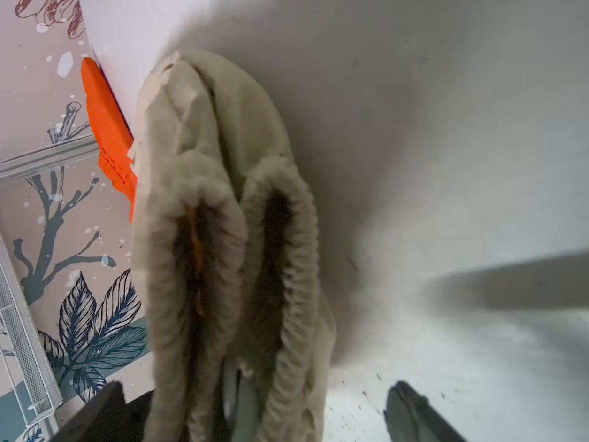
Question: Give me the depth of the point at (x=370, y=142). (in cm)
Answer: approximately 10.7 cm

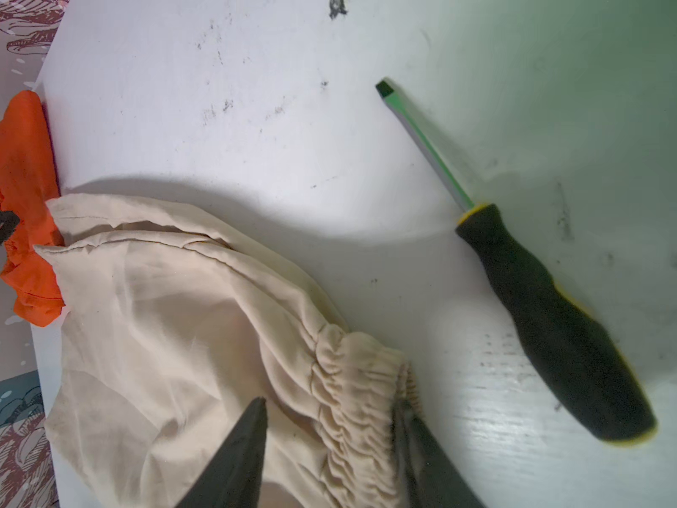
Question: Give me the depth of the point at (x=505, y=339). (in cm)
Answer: approximately 12.4 cm

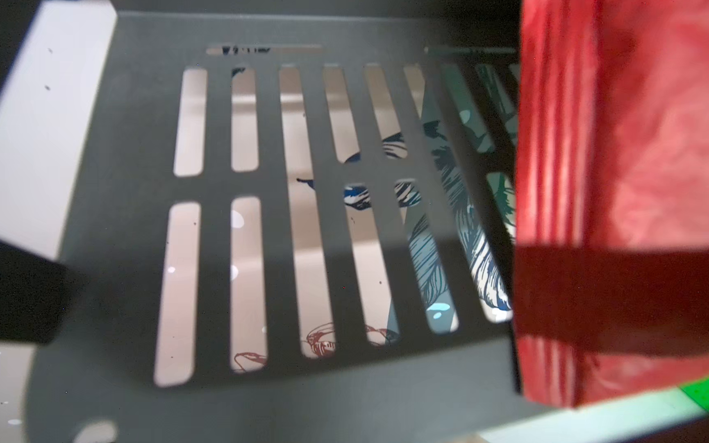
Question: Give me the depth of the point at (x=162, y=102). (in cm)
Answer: approximately 8.1 cm

